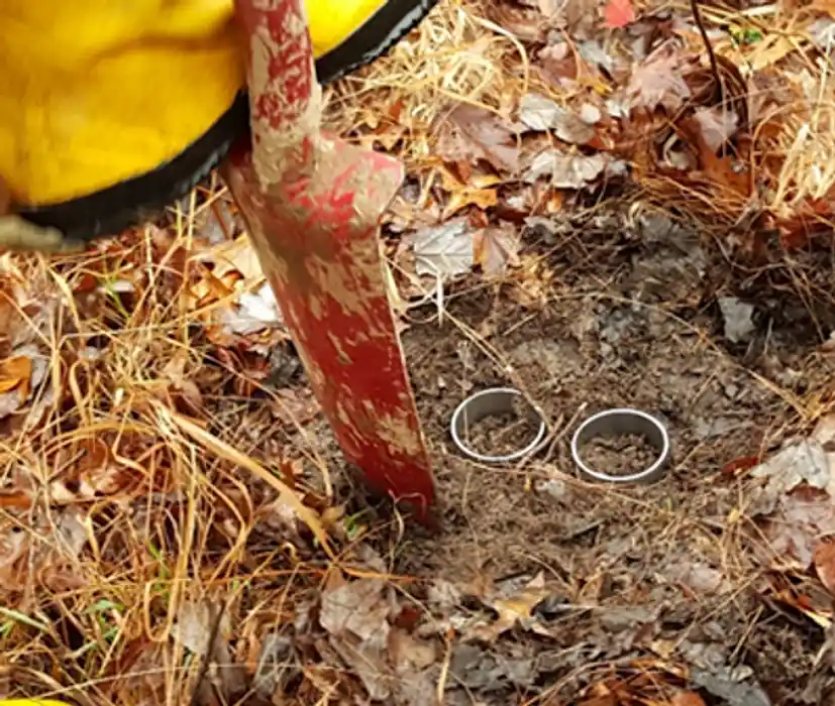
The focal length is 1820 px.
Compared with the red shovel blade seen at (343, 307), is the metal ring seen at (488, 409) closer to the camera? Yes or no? No
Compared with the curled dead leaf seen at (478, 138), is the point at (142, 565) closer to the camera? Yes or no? Yes
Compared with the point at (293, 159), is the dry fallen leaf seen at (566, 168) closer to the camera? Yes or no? No
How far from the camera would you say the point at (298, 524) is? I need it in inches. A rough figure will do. ~57 in
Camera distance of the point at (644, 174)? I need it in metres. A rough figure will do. ~1.67 m
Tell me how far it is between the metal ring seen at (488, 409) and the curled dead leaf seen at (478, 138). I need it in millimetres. ~334 mm
